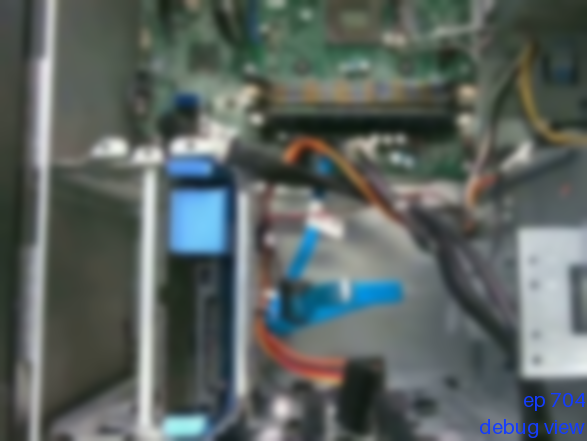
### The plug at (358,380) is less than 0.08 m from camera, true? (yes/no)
no

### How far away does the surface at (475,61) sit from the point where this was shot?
0.357 m

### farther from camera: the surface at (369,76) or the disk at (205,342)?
the surface at (369,76)

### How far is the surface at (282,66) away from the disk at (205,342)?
0.223 m

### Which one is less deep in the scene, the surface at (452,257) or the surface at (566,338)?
the surface at (566,338)

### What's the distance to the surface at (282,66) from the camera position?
0.355 m

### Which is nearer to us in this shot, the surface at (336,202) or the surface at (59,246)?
the surface at (59,246)

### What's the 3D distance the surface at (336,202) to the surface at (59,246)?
0.163 m

